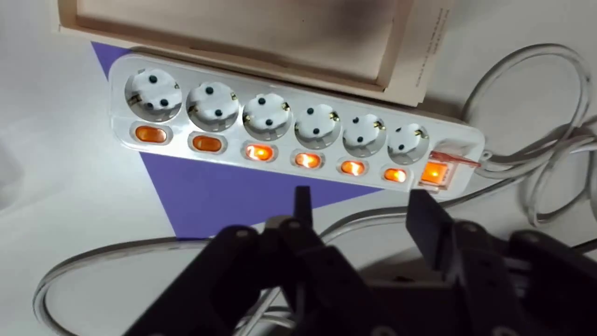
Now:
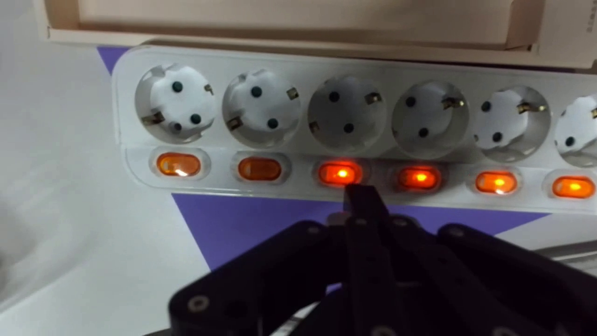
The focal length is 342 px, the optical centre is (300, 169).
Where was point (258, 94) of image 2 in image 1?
[210, 92]
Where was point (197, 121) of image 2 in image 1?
[165, 104]
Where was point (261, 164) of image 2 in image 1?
[208, 141]
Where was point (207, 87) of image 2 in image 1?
[176, 85]
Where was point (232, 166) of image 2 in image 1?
[188, 139]
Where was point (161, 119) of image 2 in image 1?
[139, 100]
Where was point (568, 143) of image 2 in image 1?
[400, 148]
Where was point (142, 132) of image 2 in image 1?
[127, 110]
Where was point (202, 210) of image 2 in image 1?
[160, 162]
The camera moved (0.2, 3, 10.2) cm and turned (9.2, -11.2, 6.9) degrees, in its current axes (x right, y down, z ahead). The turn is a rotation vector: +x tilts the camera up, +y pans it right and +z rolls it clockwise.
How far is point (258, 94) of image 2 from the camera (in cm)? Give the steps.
In image 1: (210, 92)
Lens distortion: small
Without the rotation = (210, 92) rotated by (-9.2, 11.2, -6.9) degrees = (275, 157)
Shift in y = 157 - 94 = 63 px
Pixels from centre = 157 - 169 = -12 px
Depth = (focal length × move down - pixels from centre × move ahead) / shift = (342 × 3 - (-12) × 10.2) / 63 = (1026 - (-122.4)) / 63 = 1148.4 / 63 = 18.2 cm
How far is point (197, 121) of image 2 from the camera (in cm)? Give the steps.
In image 1: (165, 104)
Lens distortion: small
Without the rotation = (165, 104) rotated by (-9.2, 11.2, -6.9) degrees = (236, 173)
Shift in y = 173 - 121 = 52 px
Pixels from centre = 173 - 169 = 4 px
Depth = (focal length × move down - pixels from centre × move ahead) / shift = (342 × 3 - 4 × 10.2) / 52 = (1026 - 40.8) / 52 = 985.2 / 52 = 18.9 cm
